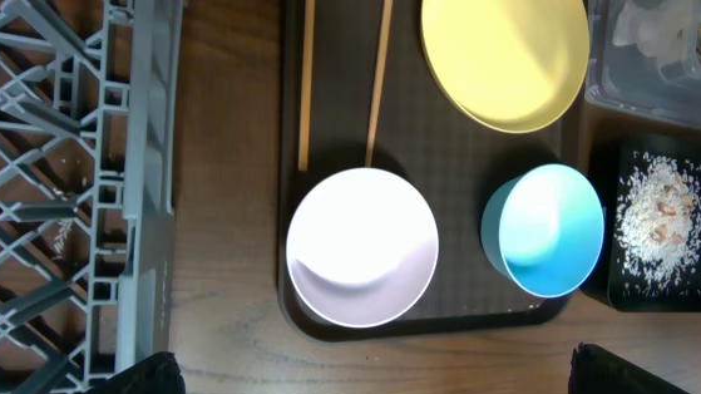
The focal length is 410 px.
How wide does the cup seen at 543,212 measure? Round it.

My estimate is 11 centimetres.

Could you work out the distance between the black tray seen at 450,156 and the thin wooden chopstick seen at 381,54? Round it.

Around 11 centimetres.

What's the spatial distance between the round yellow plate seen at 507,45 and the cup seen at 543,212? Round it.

~17 centimetres

